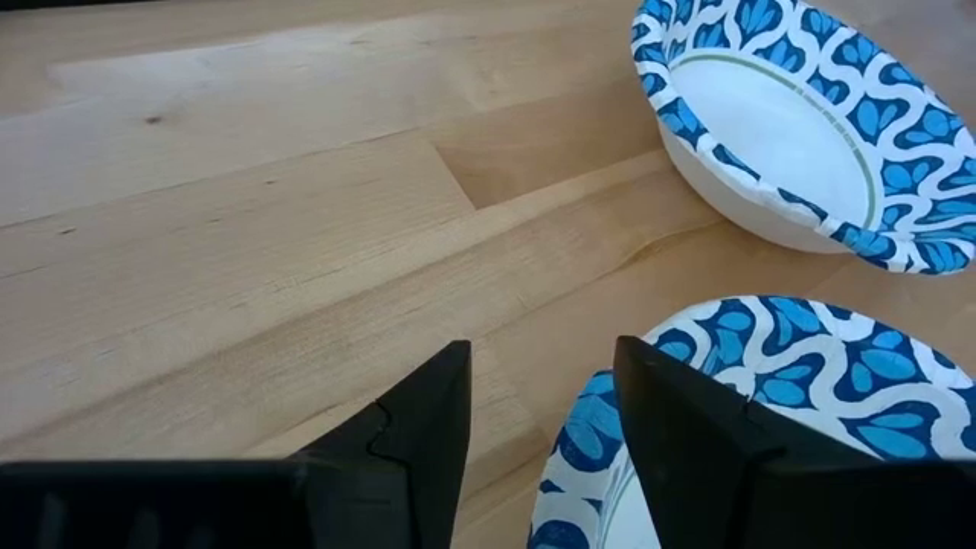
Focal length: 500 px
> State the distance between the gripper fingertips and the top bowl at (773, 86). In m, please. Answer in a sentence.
Measured at the fingertips, my distance to the top bowl at (773, 86) is 0.257 m.
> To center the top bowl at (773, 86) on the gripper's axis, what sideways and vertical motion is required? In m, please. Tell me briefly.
Go 0.148 m to the right and 0.063 m up.
